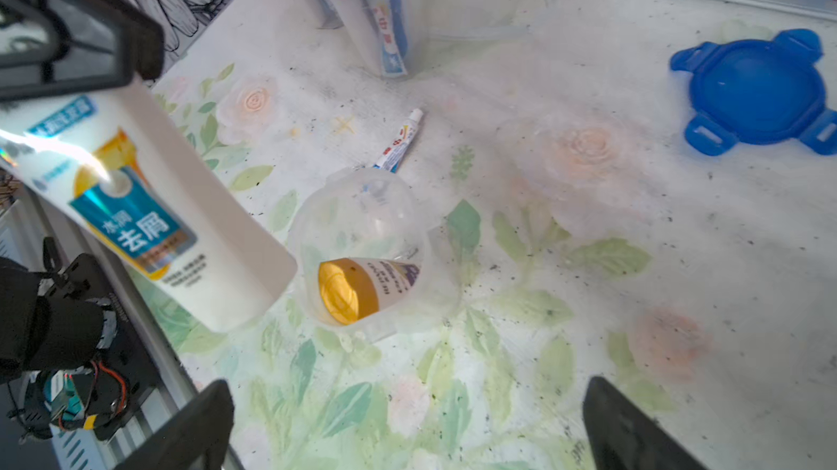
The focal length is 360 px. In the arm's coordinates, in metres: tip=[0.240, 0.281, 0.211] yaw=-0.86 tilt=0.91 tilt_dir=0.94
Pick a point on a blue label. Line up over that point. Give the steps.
Blue label: pixel (79, 109)
Going straight down, the gripper lands at: (483, 371)
Error right in the image ≈ -0.068 m
Error up in the image ≈ 0.060 m
Image right, in the arm's axes = (cos(yaw), sin(yaw)) = (cos(-0.86), sin(-0.86)) = (0.652, -0.758)
Image up, in the arm's axes = (-sin(yaw), cos(yaw)) = (0.758, 0.652)
Move = error right × image right + error up × image up = -0.068 × (0.652, -0.758) + 0.060 × (0.758, 0.652) = (0.001, 0.091) m
Goal = tip + move = (0.240, 0.281) + (0.001, 0.091) = (0.241, 0.372) m
Length of the move = √(0.001² + 0.091²) = 0.091 m
Lined up before the move (within 0.02 m)? 0.091 ≥ 0.02, so no
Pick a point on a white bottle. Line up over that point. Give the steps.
White bottle: pixel (97, 149)
Going straight down, the gripper lands at: (483, 371)
Error right in the image ≈ -0.070 m
Error up in the image ≈ 0.054 m
Image right, in the arm's axes = (cos(yaw), sin(yaw)) = (cos(-0.86), sin(-0.86)) = (0.652, -0.758)
Image up, in the arm's axes = (-sin(yaw), cos(yaw)) = (0.758, 0.652)
Move = error right × image right + error up × image up = -0.070 × (0.652, -0.758) + 0.054 × (0.758, 0.652) = (-0.005, 0.088) m
Goal = tip + move = (0.240, 0.281) + (-0.005, 0.088) = (0.235, 0.369) m
Length of the move = √((-0.005)² + 0.088²) = 0.088 m
Lined up before the move (within 0.02 m)? 0.088 ≥ 0.02, so no
